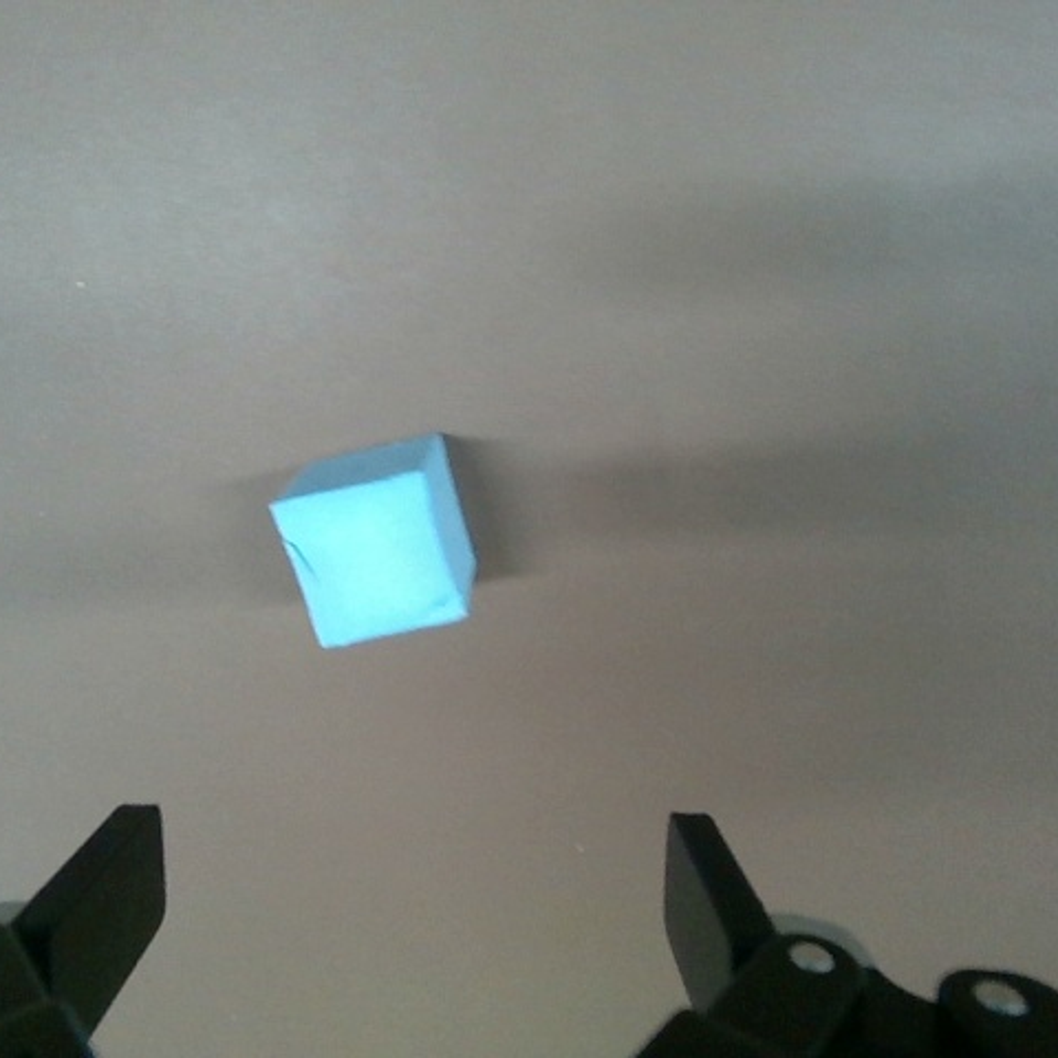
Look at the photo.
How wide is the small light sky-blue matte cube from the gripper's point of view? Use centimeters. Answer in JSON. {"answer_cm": 7.2}
